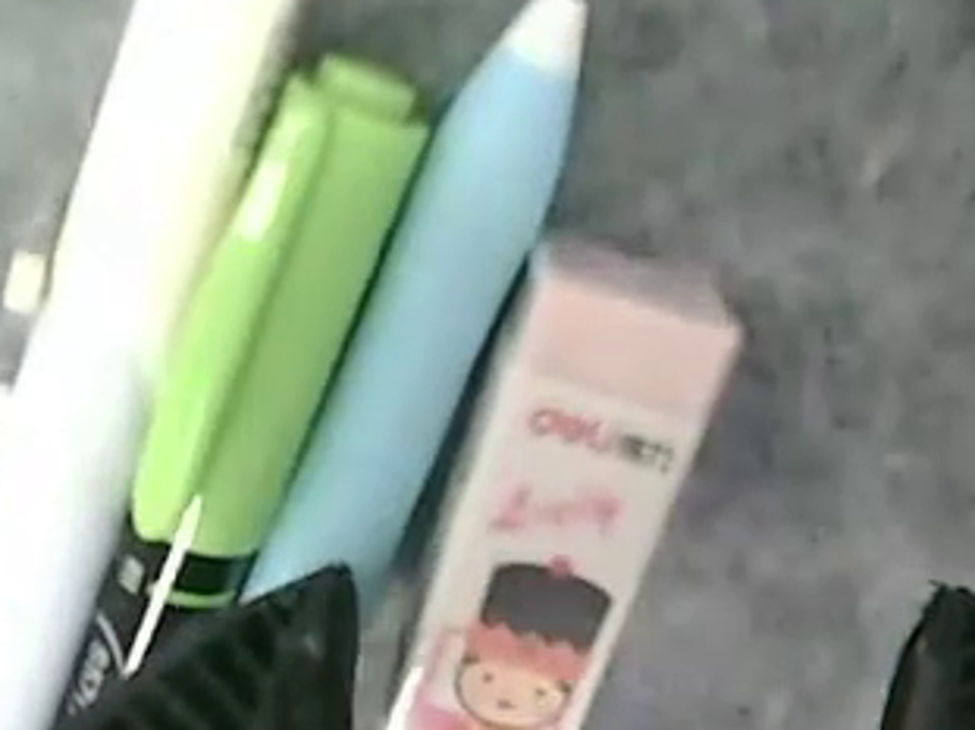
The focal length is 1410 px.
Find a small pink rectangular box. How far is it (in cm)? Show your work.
Position in the image: (612, 355)
Edges: (433, 551), (623, 627)
Span in the image = √((623 − 433)² + (627 − 551)²) = 205 px
Actual span ≈ 1.8 cm
Distance = focal length × actual span / span in the image = 1410 × 1.8 / 205 = 12.4 cm
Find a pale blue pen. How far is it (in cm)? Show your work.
Position in the image: (474, 214)
Edges: (376, 282), (491, 330)
Span in the image = √((491 − 376)² + (330 − 282)²) = 125 px
Actual span ≈ 1.1 cm
Distance = focal length × actual span / span in the image = 1410 × 1.1 / 125 = 12.4 cm
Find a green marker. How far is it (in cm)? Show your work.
Position in the image: (274, 308)
Edges: (169, 369), (311, 426)
Span in the image = √((311 − 169)² + (426 − 369)²) = 153 px
Actual span ≈ 1.4 cm
Distance = focal length × actual span / span in the image = 1410 × 1.4 / 153 = 12.9 cm
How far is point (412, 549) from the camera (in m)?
0.139
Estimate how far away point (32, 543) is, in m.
0.130
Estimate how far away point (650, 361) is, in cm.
11.8
